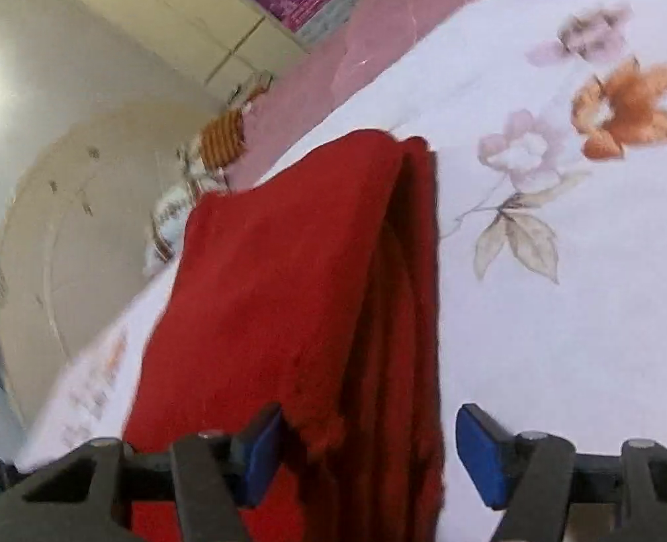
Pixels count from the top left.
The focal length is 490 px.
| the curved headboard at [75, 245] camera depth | 1.60 m |
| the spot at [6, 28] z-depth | 1.77 m |
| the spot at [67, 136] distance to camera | 1.76 m |
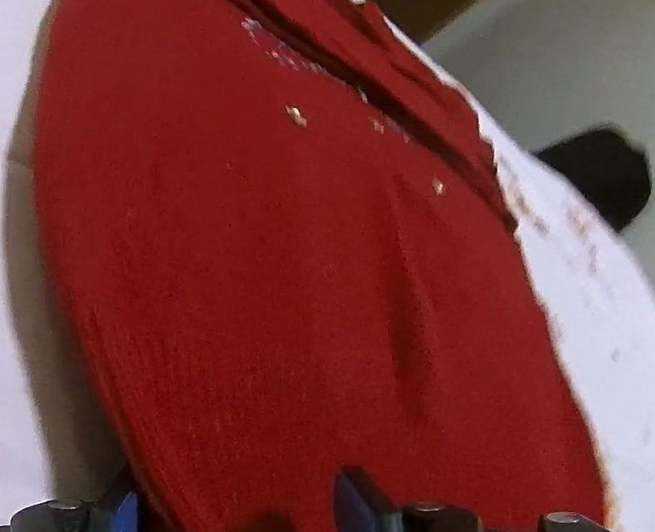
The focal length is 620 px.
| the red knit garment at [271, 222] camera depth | 0.24 m |
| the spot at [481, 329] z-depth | 0.35 m |
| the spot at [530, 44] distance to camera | 3.24 m |
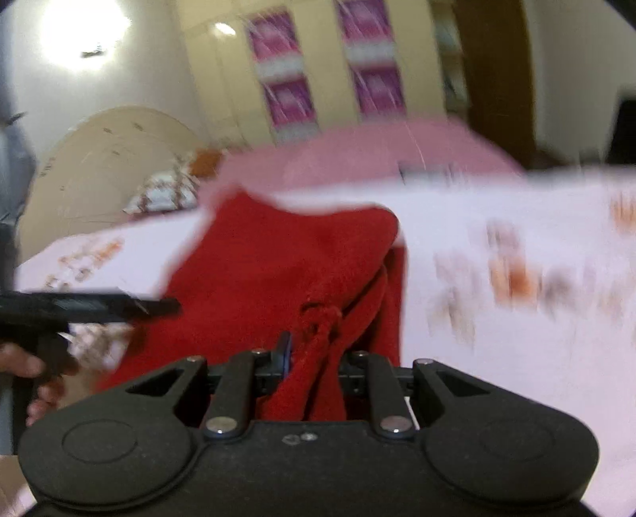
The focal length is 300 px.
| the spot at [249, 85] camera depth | 2.10 m |
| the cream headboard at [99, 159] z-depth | 1.24 m |
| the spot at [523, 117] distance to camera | 2.19 m |
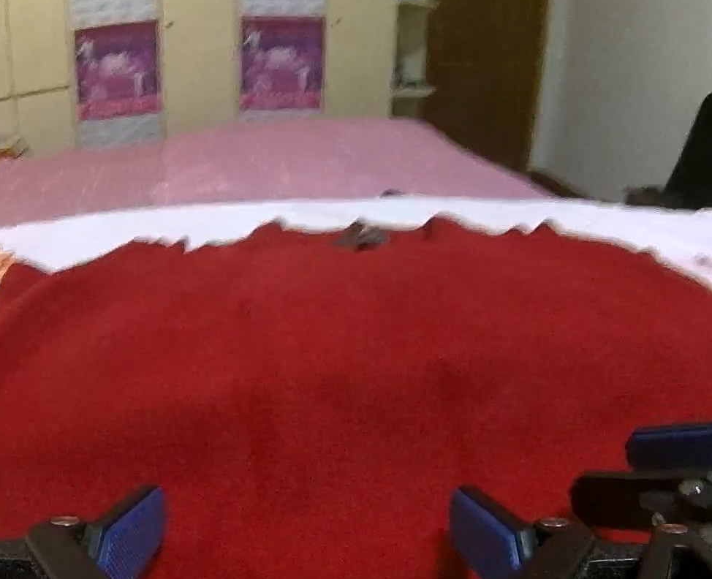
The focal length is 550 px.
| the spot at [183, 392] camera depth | 0.19 m |
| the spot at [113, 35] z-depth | 2.08 m |
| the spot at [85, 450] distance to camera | 0.17 m |
